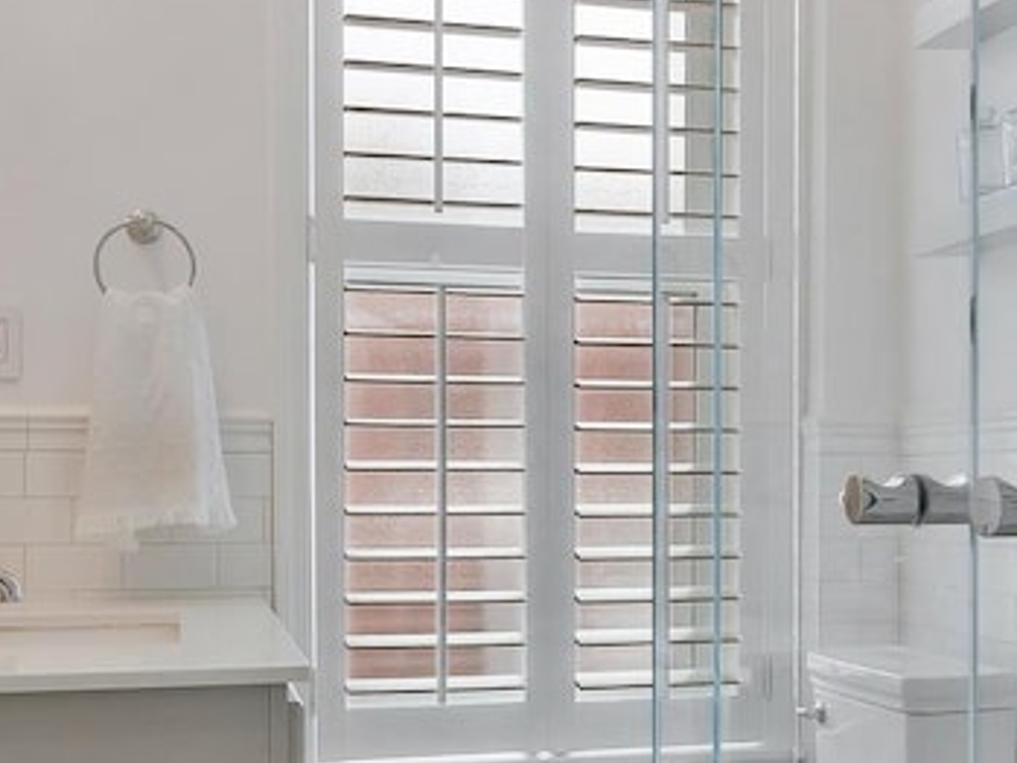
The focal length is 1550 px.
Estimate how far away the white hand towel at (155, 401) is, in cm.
237.1
